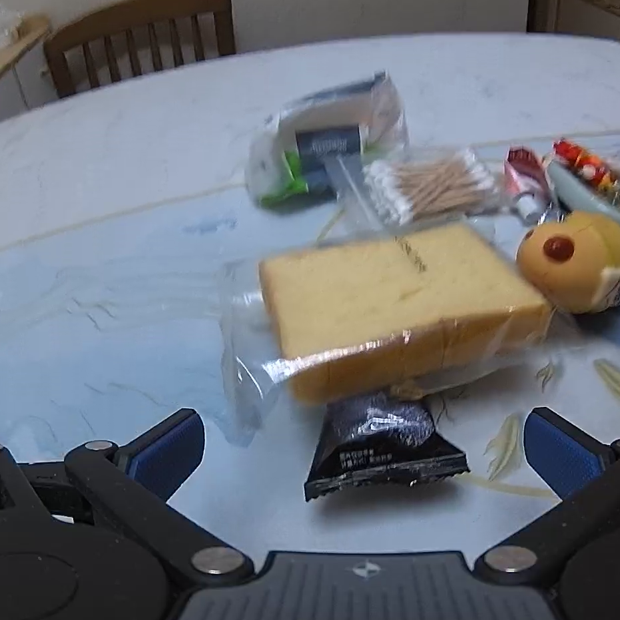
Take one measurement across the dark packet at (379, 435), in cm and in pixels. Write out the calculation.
Physical size ≈ 3.3 cm
Endpoints: (373, 393), (386, 483)
Size in the image = √((386 − 373)² + (483 − 393)²) = 91 px
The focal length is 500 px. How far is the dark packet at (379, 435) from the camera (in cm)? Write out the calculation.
Depth = focal length × physical size / size in the image = 500 × 3.3 / 91 = 18.1 cm
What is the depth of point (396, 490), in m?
0.185
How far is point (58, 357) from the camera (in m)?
0.235
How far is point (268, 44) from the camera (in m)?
1.140
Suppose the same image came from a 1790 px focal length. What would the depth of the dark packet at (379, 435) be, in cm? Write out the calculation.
Depth = focal length × physical size / size in the image = 1790 × 3.3 / 91 = 64.9 cm
